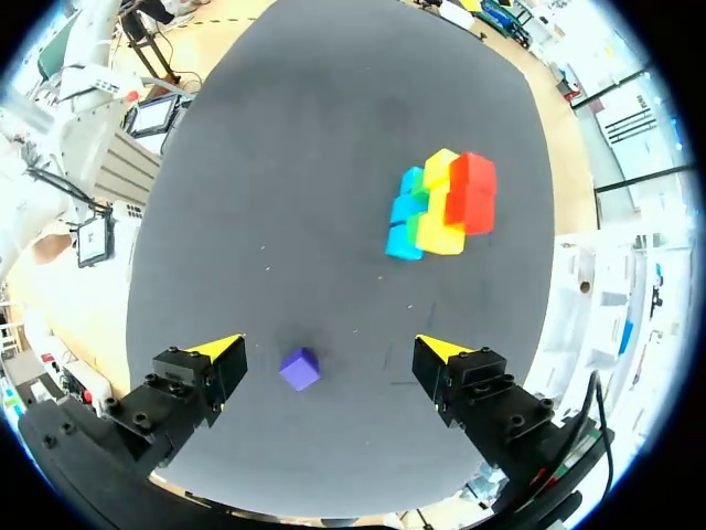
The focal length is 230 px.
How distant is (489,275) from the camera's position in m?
0.280

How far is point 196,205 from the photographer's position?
0.229m

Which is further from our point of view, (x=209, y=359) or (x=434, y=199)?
(x=434, y=199)

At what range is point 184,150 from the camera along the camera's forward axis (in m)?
0.227

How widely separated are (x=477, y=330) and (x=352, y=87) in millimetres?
381

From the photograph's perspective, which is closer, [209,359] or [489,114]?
[209,359]

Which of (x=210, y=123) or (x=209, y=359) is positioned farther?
(x=210, y=123)

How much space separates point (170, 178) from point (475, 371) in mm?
332

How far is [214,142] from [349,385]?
1.106 ft

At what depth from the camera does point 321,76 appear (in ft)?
0.838

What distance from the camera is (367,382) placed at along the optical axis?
0.821 feet

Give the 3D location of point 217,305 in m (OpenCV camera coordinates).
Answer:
(-0.133, 0.053, 0.230)

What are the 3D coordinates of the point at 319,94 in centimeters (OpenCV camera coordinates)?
(-2.5, -21.6, 25.4)

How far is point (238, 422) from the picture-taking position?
8.92 inches

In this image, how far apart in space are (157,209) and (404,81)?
1.287 feet

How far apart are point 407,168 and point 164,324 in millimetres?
356

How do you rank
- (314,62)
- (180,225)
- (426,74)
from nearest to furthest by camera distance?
1. (180,225)
2. (314,62)
3. (426,74)

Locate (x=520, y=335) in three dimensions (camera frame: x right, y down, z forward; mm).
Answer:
(307, 131, 289)

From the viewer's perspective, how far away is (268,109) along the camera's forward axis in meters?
0.244

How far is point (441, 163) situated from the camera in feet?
0.586

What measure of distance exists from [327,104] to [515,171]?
0.329 m

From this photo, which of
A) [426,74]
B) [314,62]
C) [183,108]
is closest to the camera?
[314,62]

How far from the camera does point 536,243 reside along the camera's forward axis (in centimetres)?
30.0
